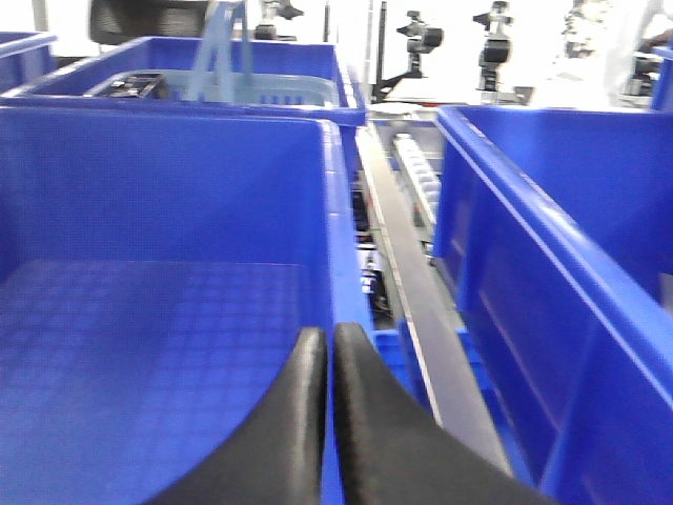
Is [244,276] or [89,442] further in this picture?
[244,276]

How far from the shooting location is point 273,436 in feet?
0.24

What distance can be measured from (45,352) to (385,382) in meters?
0.40

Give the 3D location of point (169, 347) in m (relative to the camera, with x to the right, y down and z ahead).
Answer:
(-0.125, 0.096, 0.420)

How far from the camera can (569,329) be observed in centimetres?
28.6

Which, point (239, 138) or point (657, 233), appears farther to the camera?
point (657, 233)

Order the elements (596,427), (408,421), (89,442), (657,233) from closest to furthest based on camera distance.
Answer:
(408,421) → (596,427) → (89,442) → (657,233)

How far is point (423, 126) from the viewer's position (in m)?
1.03

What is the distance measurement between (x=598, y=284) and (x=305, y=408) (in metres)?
0.20

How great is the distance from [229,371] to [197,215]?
0.595 ft

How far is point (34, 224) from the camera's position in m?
0.51

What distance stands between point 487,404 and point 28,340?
36.4 cm

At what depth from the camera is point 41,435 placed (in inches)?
13.24

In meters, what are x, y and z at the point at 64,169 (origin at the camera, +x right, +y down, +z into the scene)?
(-0.243, -0.055, 0.488)

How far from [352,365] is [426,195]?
28.57 inches

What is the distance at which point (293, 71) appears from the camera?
918mm

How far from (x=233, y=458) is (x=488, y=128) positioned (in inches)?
19.87

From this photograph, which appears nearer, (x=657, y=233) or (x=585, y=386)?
(x=585, y=386)

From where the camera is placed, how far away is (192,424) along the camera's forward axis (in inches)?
13.79

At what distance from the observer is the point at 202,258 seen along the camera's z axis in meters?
0.54

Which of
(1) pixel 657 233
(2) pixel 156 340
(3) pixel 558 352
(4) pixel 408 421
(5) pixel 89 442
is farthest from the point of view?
(1) pixel 657 233

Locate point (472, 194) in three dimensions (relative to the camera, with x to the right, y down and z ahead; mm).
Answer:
(122, -29, 426)

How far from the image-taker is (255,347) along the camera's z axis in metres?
0.42
